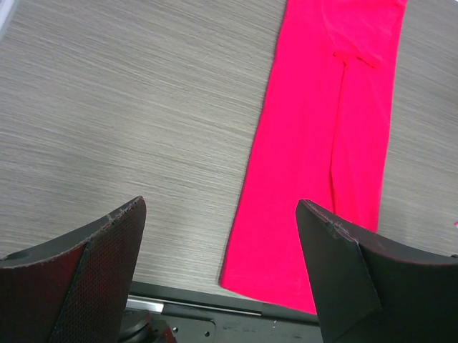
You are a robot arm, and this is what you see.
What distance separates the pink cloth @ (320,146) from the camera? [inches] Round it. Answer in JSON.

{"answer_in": 18}

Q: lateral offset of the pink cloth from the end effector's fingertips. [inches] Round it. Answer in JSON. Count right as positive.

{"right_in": 6}

